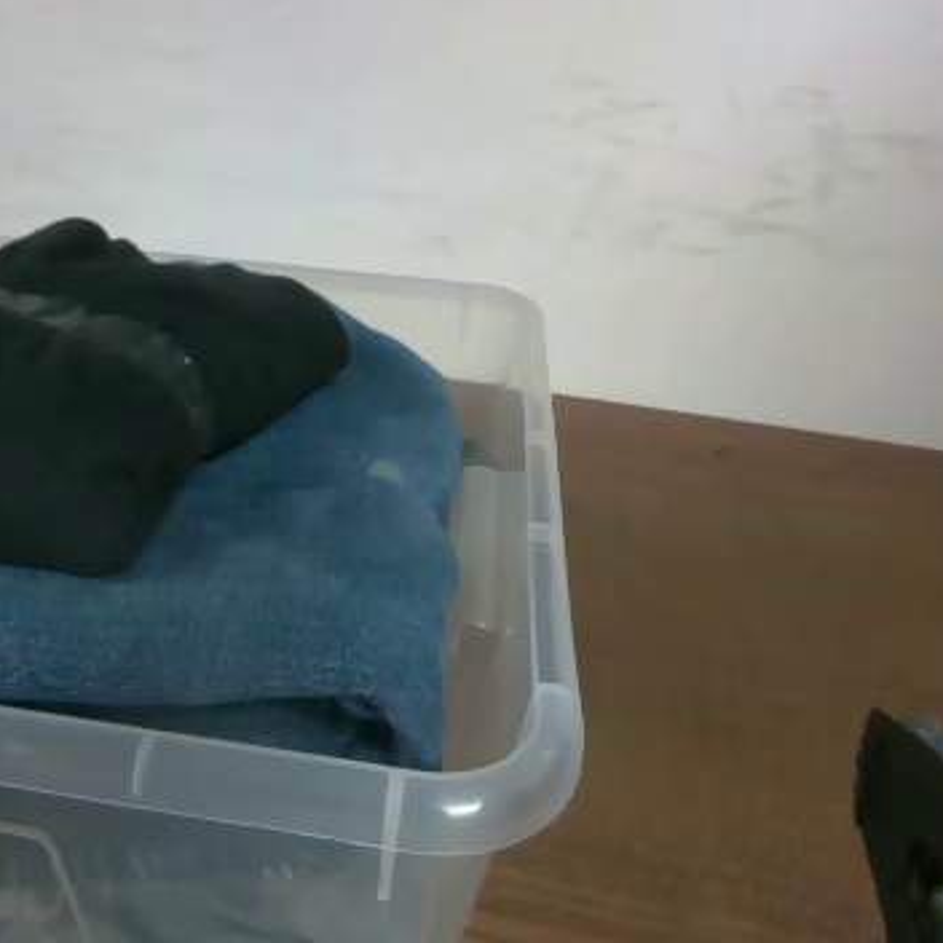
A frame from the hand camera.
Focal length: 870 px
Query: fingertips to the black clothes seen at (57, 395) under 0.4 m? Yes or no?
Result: Yes.
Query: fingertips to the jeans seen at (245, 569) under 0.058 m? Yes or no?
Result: No.
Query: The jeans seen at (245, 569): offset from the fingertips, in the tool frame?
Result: Left 0.030 m; down 0.039 m; forward 0.105 m.
